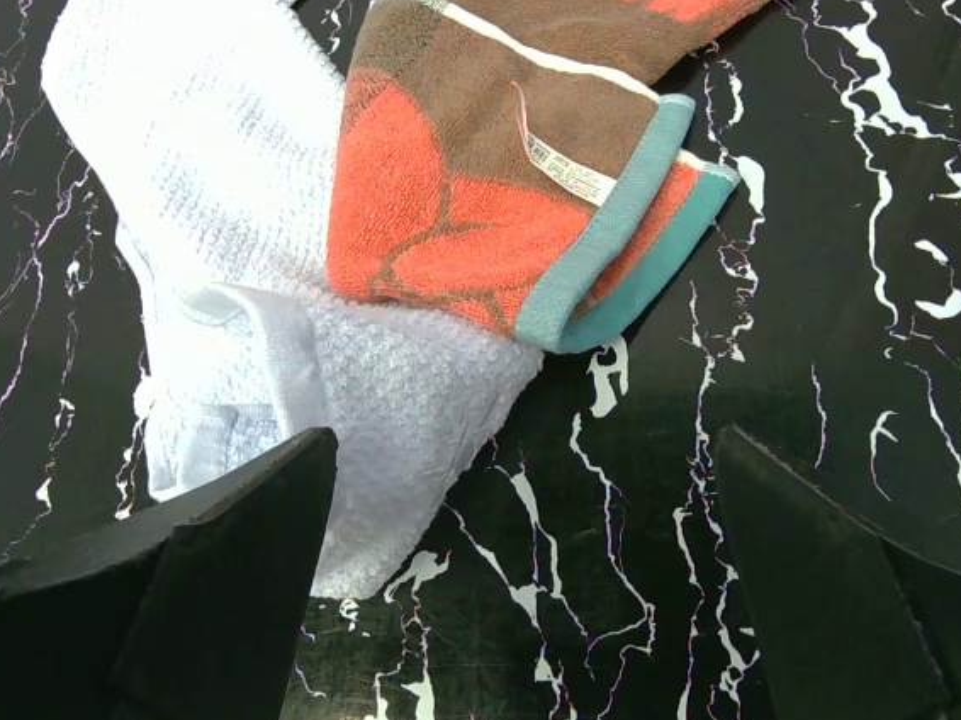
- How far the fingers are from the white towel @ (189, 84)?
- About 26.3 centimetres
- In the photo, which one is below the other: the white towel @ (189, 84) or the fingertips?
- The fingertips
